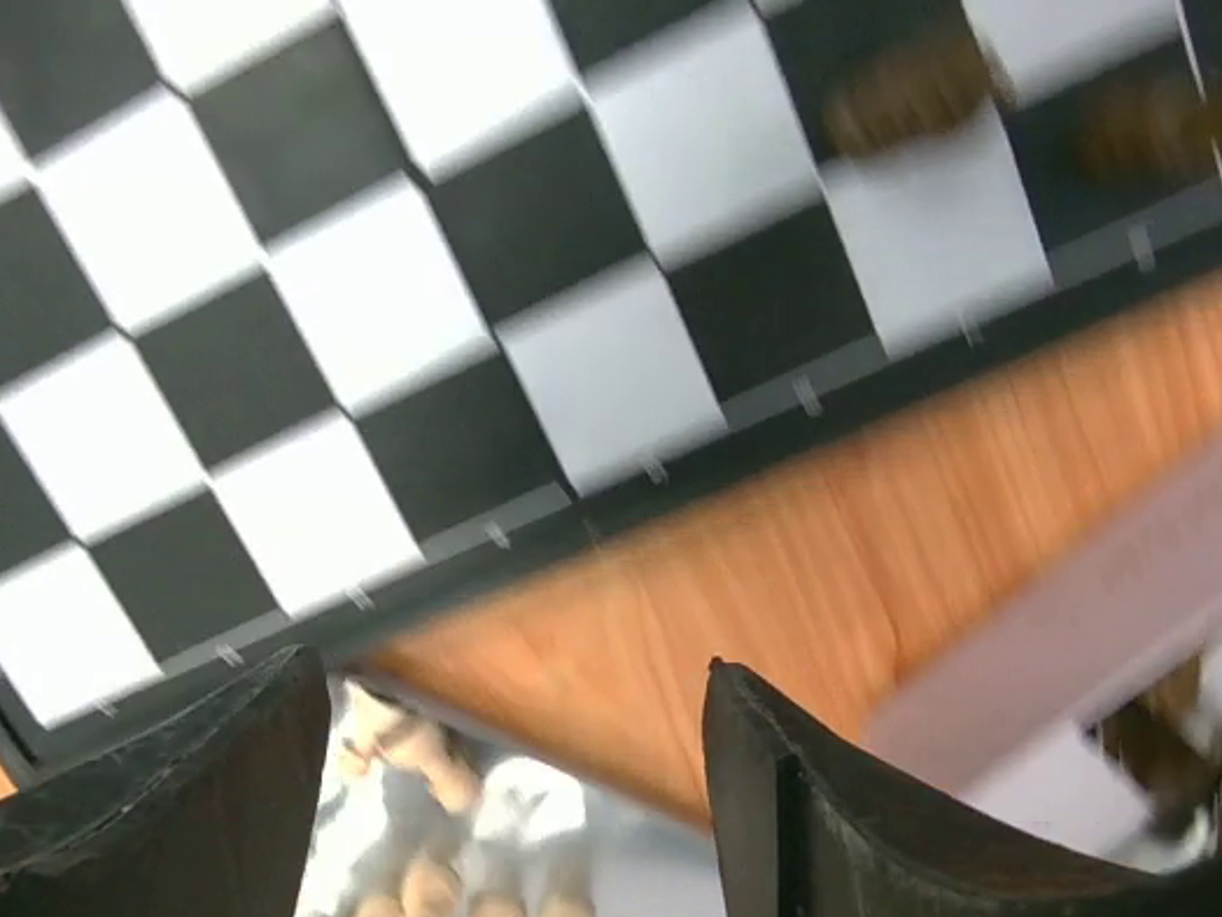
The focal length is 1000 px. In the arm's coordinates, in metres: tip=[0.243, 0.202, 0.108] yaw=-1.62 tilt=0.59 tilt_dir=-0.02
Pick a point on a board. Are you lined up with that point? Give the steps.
Board: pixel (260, 309)
Spot straight below the gripper: (533, 536)
Error right in the picture ≈ -0.056 m
Error up in the picture ≈ 0.049 m
Picture right, in the arm's axes = (cos(yaw), sin(yaw)) = (cos(-1.62), sin(-1.62)) = (-0.049, -0.999)
Picture up, in the arm's axes = (-sin(yaw), cos(yaw)) = (0.999, -0.049)
Move = error right × picture right + error up × picture up = -0.056 × (-0.049, -0.999) + 0.049 × (0.999, -0.049) = (0.052, 0.054) m
New position = tip + move = (0.243, 0.202) + (0.052, 0.054) = (0.295, 0.256) m
Distance to move = √(0.052² + 0.054²) = 0.075 m
Lined up (within 0.02 m)? 0.075 ≥ 0.02, so no
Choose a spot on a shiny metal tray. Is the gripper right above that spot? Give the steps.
Shiny metal tray: pixel (549, 834)
Spot straight below the gripper: (533, 536)
Error right in the picture ≈ 0.002 m
Error up in the picture ≈ -0.088 m
Picture right, in the arm's axes = (cos(yaw), sin(yaw)) = (cos(-1.62), sin(-1.62)) = (-0.049, -0.999)
Picture up, in the arm's axes = (-sin(yaw), cos(yaw)) = (0.999, -0.049)
Move = error right × picture right + error up × picture up = 0.002 × (-0.049, -0.999) + (-0.088) × (0.999, -0.049) = (-0.088, 0.002) m
New position = tip + move = (0.243, 0.202) + (-0.088, 0.002) = (0.155, 0.204) m
Distance to move = √((-0.088)² + 0.002²) = 0.088 m
Lined up (within 0.02 m)? 0.088 ≥ 0.02, so no
